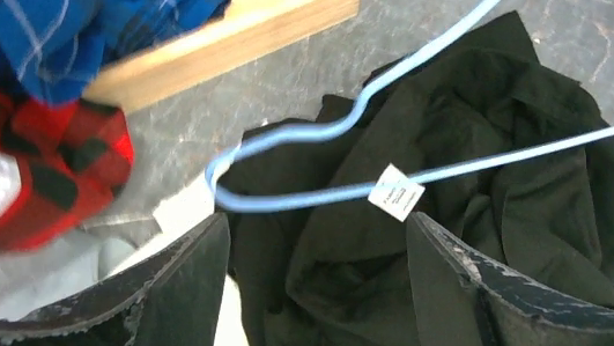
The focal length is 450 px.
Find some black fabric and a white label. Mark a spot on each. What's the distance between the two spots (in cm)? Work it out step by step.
Black fabric: pixel (571, 216), depth: about 34.0 cm
White label: pixel (397, 193), depth: about 33.4 cm
Gap in the image plane: about 13.6 cm
Depth gap = 34.0 - 33.4 = 0.6 cm
Total distance = sqrt(gap in the image plane^2 + depth gap^2) = sqrt(13.6^2 + 0.6^2) = 13.6 cm
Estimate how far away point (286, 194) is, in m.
0.347
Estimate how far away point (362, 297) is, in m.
0.310
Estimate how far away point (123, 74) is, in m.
0.393
